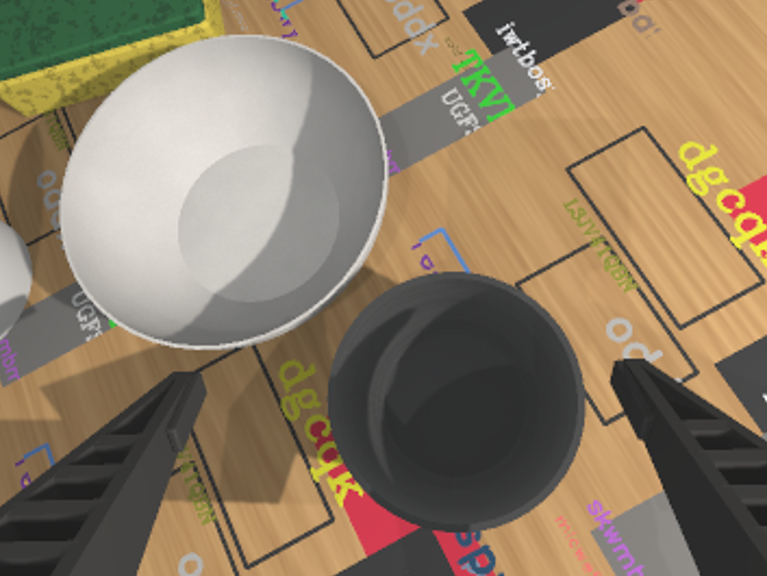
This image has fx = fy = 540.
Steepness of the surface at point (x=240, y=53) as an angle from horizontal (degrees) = 78
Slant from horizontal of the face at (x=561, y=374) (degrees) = 84
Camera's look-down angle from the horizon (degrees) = 74
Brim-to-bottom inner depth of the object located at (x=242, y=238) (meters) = 0.034
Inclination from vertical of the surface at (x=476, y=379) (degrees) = 90
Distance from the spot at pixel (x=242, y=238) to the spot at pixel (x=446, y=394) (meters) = 0.094
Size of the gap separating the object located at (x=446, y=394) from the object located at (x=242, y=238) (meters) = 0.013
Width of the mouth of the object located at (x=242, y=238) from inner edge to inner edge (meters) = 0.105
